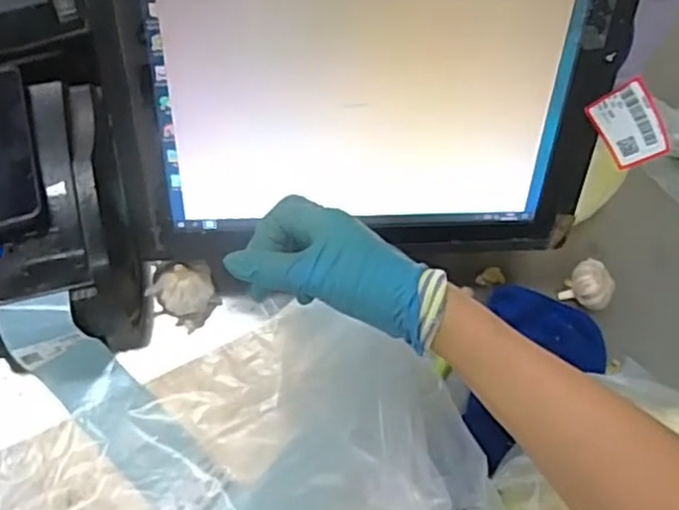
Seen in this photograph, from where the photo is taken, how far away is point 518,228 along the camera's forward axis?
2.185 feet

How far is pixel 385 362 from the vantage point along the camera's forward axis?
0.58 metres

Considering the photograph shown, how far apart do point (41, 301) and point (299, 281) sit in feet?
0.92

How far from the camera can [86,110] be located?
63.5cm

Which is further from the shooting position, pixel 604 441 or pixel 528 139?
pixel 528 139

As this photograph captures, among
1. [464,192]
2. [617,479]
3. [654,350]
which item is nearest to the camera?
[617,479]

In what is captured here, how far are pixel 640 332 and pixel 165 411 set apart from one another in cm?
50.4

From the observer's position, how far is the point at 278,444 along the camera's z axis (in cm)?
62.5

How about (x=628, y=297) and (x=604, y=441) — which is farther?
(x=628, y=297)

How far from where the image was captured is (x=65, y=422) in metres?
0.63

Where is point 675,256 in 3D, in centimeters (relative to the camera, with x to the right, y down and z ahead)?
(36.3, 0.1, 74.8)

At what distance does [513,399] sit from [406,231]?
0.30m

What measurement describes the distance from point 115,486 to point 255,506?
126 mm

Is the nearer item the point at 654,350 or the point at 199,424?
the point at 199,424

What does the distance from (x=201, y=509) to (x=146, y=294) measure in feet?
0.65

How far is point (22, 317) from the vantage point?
0.59 meters

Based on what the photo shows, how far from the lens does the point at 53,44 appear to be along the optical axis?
0.67 metres

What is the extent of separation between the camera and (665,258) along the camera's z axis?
752 mm

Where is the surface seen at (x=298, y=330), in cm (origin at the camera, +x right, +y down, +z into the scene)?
(-3.8, 7.0, 64.6)

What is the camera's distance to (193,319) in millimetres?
679

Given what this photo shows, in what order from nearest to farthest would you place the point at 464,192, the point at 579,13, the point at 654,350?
the point at 579,13
the point at 464,192
the point at 654,350

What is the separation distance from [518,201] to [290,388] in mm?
272

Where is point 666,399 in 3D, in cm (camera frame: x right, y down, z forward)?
(27.0, 11.8, 58.2)
